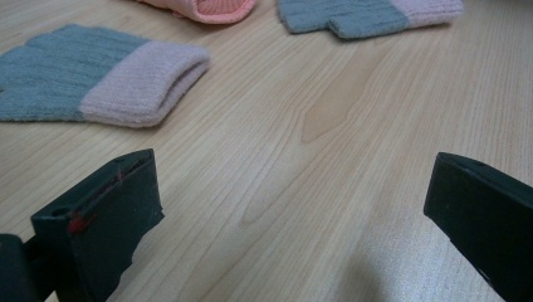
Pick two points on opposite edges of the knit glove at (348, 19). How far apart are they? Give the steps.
Actual span ≈ 14.9 cm
Edges: (282, 19), (451, 19)
Span in the image = 451 - 282 = 169 px
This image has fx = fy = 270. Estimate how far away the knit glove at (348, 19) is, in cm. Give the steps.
Distance from the camera = focal length · actual span / span in the image = 270 · 14.9 / 169 = 23.8 cm
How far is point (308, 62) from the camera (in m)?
0.211
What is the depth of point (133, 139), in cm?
16.0
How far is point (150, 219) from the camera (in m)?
0.082
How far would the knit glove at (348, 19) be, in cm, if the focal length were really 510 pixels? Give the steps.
Distance from the camera = focal length · actual span / span in the image = 510 · 14.9 / 169 = 45.0 cm
